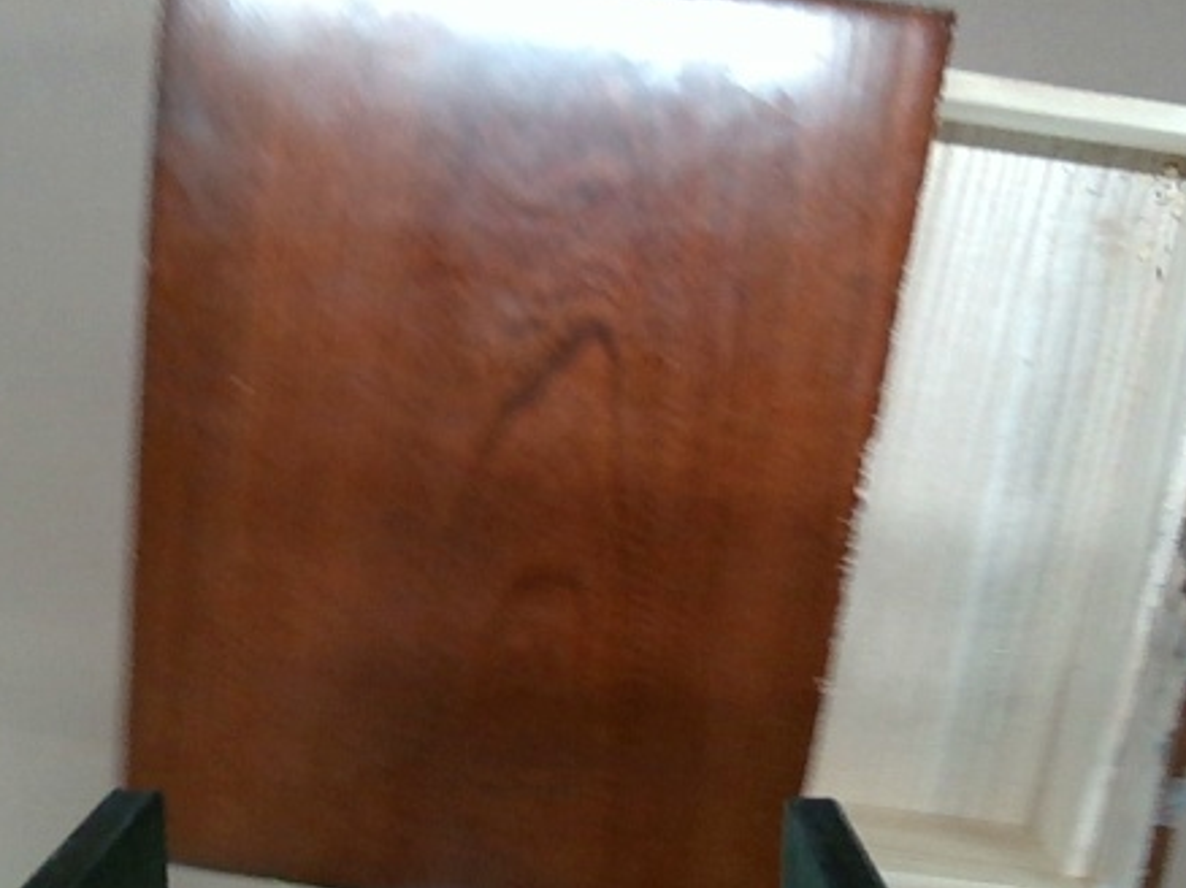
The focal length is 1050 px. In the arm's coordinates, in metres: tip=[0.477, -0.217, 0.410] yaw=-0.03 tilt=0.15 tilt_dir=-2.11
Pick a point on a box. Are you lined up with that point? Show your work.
Box: pixel (507, 418)
Going straight down, the gripper lands at: (554, 484)
Gap right in the image ~ -0.016 m
Gap up in the image ~ 0.023 m
Image right, in the arm's axes = (cos(yaw), sin(yaw)) = (cos(-0.03), sin(-0.03)) = (1.000, -0.030)
Image up, in the arm's axes = (-sin(yaw), cos(yaw)) = (0.030, 1.000)
Move = gap right * image right + gap up * image up = -0.016 * (1.000, -0.030) + 0.023 * (0.030, 1.000) = (-0.015, 0.023) m
New position = tip + move = (0.477, -0.217) + (-0.015, 0.023) = (0.462, -0.194) m
Distance to move = sqrt((-0.015)**2 + 0.023**2) = 0.027 m
Lined up (within 0.02 m)? 0.027 >= 0.02, so no
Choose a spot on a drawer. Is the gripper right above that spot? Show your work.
Drawer: pixel (1024, 526)
Going straight down, the gripper lands at: (554, 484)
Gap right in the image ~ 0.196 m
Gap up in the image ~ -0.046 m
Image right, in the arm's axes = (cos(yaw), sin(yaw)) = (cos(-0.03), sin(-0.03)) = (1.000, -0.030)
Image up, in the arm's axes = (-sin(yaw), cos(yaw)) = (0.030, 1.000)
Move = gap right * image right + gap up * image up = 0.196 * (1.000, -0.030) + (-0.046) * (0.030, 1.000) = (0.195, -0.052) m
New position = tip + move = (0.477, -0.217) + (0.195, -0.052) = (0.672, -0.269) m
Distance to move = sqrt(0.195**2 + (-0.052)**2) = 0.202 m
Lined up (within 0.02 m)? 0.202 >= 0.02, so no
